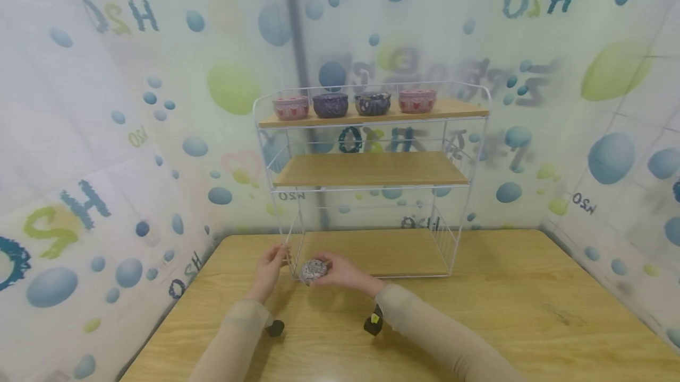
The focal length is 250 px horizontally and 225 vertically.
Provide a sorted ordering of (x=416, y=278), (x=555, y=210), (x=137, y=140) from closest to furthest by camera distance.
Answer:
1. (x=137, y=140)
2. (x=416, y=278)
3. (x=555, y=210)

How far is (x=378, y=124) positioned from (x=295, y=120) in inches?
11.32

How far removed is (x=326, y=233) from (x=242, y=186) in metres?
0.295

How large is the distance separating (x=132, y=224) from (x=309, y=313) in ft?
1.359

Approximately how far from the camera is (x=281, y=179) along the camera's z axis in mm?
515

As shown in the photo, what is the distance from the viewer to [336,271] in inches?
19.85

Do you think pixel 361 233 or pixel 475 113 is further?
pixel 361 233

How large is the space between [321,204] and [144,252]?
1.415ft

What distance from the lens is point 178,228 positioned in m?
0.623

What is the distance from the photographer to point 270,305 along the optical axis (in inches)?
22.85

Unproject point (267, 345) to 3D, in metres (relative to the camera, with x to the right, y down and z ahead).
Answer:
(-0.151, 0.336, 0.490)

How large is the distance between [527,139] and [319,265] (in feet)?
2.033

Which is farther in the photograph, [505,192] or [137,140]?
[505,192]

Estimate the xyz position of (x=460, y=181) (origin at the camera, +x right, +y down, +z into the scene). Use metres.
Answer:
(0.220, -0.020, 0.480)

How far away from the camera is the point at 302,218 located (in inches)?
30.31

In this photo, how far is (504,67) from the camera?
0.575 metres

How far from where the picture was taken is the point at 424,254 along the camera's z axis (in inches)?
26.01

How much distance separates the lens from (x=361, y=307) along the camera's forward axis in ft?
1.881

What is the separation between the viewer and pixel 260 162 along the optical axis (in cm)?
72.0

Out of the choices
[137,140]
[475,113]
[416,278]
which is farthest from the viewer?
[416,278]

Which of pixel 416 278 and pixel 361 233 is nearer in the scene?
pixel 416 278

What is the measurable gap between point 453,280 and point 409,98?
485 mm

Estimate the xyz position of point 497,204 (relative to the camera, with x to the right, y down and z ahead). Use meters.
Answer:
(0.444, 0.046, 0.738)
